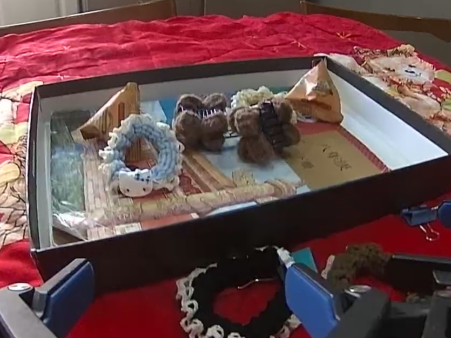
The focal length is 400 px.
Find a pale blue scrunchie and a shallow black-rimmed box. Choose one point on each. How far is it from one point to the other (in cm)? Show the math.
Pale blue scrunchie: at (136, 183), depth ≈ 26.7 cm
Shallow black-rimmed box: at (154, 259), depth ≈ 20.8 cm
Offset across the image ≈ 4.2 cm
Depth offset = 26.7 - 20.8 = 5.9 cm
Straight-line distance = √(offset across the image² + depth offset²) = √(4.2² + 5.9²) = 7.2 cm
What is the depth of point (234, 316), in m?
0.203
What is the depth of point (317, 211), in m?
0.233
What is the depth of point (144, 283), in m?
0.216
